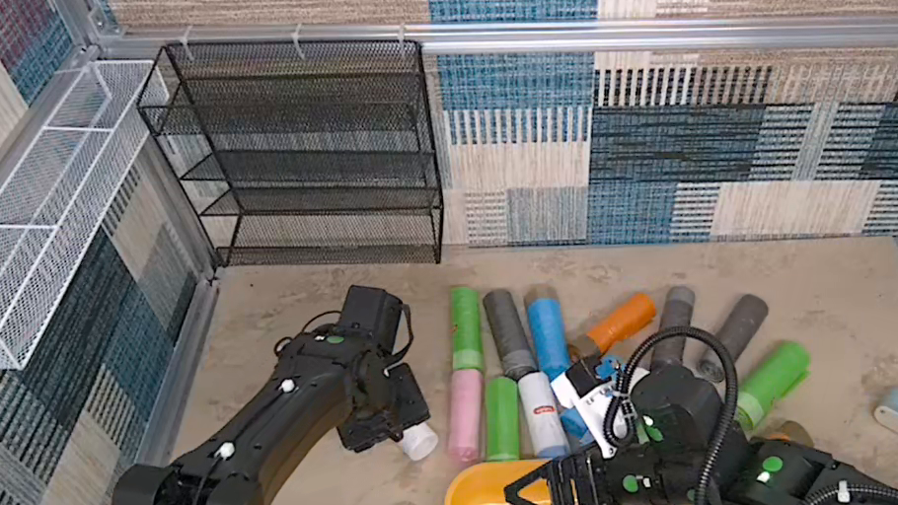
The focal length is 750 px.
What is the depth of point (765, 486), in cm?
58.0
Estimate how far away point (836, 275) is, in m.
1.211
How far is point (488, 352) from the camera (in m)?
1.091
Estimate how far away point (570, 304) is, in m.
1.163
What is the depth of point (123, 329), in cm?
103.1
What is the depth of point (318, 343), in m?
0.689
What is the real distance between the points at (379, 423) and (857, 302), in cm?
76.2
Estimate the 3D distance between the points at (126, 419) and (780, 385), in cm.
90.7
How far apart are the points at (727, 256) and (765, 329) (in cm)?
16.2
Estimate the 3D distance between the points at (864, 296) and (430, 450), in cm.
71.2
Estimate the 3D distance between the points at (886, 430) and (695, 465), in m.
0.539
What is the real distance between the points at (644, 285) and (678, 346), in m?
0.150
